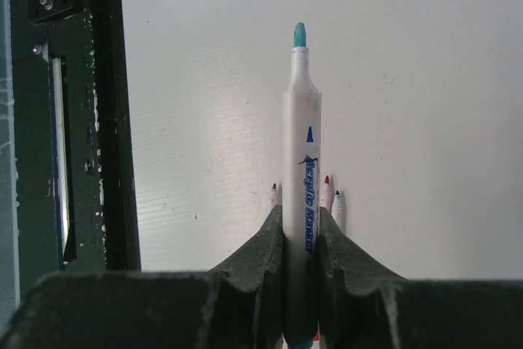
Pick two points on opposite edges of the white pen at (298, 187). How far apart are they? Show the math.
Real span: about 1.1 cm
Endpoints: (283, 187), (318, 187)
Span in the image = 318 - 283 = 35 px
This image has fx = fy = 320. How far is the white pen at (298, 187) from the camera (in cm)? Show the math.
Depth = focal length * real span / span in the image = 320 * 1.1 / 35 = 10.1 cm
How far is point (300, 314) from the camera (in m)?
0.102
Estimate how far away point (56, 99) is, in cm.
35.6
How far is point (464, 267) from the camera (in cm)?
23.9
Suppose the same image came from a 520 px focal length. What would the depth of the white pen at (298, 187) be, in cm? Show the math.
Depth = focal length * real span / span in the image = 520 * 1.1 / 35 = 16.3 cm
